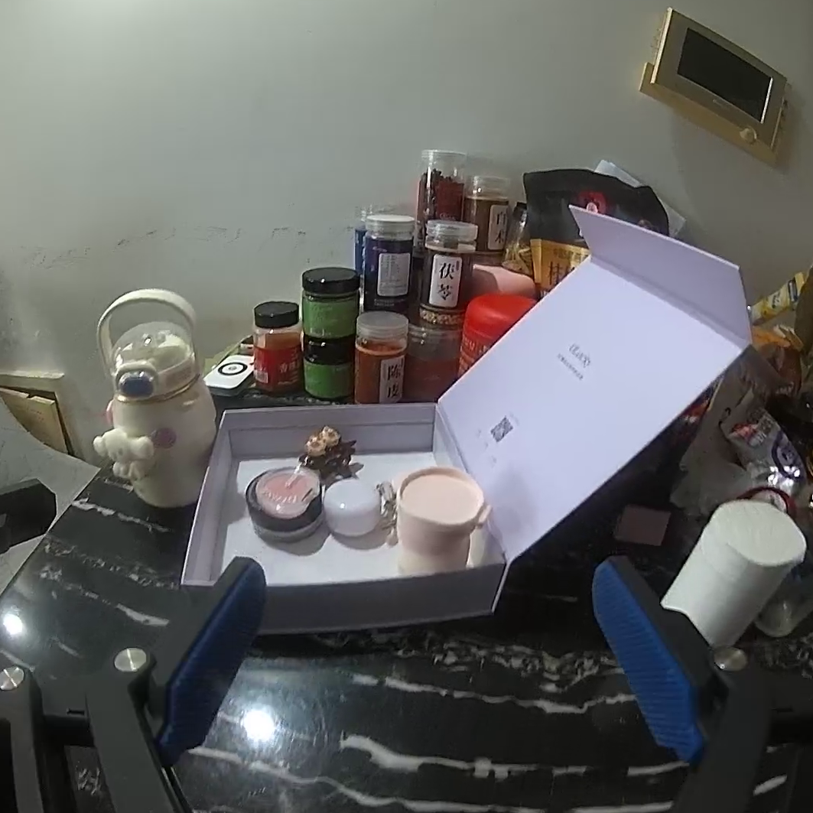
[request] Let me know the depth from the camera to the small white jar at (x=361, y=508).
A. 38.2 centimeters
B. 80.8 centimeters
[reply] A. 38.2 centimeters
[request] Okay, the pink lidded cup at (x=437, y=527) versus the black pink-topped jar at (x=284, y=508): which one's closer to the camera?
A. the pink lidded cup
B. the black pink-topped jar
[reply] A. the pink lidded cup
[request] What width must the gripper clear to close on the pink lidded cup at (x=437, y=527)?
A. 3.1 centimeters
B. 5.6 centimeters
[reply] B. 5.6 centimeters
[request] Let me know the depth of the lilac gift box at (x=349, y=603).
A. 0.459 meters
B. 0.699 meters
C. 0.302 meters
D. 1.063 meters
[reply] C. 0.302 meters
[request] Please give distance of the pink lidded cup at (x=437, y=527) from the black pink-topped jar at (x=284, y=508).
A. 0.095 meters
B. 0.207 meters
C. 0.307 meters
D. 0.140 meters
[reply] D. 0.140 meters
